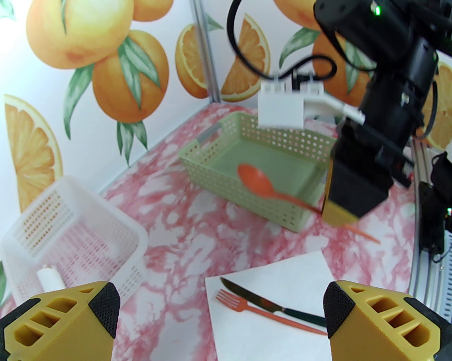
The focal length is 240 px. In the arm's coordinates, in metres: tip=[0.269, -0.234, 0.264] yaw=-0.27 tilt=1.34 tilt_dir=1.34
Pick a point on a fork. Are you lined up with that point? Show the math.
Fork: pixel (261, 312)
Spot straight below the gripper: (246, 354)
Gap right in the image ≈ 0.028 m
Gap up in the image ≈ 0.065 m
Image right, in the arm's axes = (cos(yaw), sin(yaw)) = (cos(-0.27), sin(-0.27)) = (0.964, -0.267)
Image up, in the arm's axes = (-sin(yaw), cos(yaw)) = (0.267, 0.964)
Move = gap right * image right + gap up * image up = 0.028 * (0.964, -0.267) + 0.065 * (0.267, 0.964) = (0.044, 0.055) m
Goal = tip + move = (0.269, -0.234) + (0.044, 0.055) = (0.313, -0.179) m
Length of the move = sqrt(0.044^2 + 0.055^2) = 0.070 m
Lined up (within 0.02 m)? 0.070 >= 0.02, so no
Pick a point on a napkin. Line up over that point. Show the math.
Napkin: pixel (247, 342)
Spot straight below the gripper: (246, 354)
Gap right in the image ≈ 0.004 m
Gap up in the image ≈ 0.020 m
Image right, in the arm's axes = (cos(yaw), sin(yaw)) = (cos(-0.27), sin(-0.27)) = (0.964, -0.267)
Image up, in the arm's axes = (-sin(yaw), cos(yaw)) = (0.267, 0.964)
Move = gap right * image right + gap up * image up = 0.004 * (0.964, -0.267) + 0.020 * (0.267, 0.964) = (0.009, 0.018) m
Goal = tip + move = (0.269, -0.234) + (0.009, 0.018) = (0.278, -0.216) m
Length of the move = sqrt(0.009^2 + 0.018^2) = 0.02012 m
Already lined up (within 0.02 m)? 0.02012 >= 0.02, so no
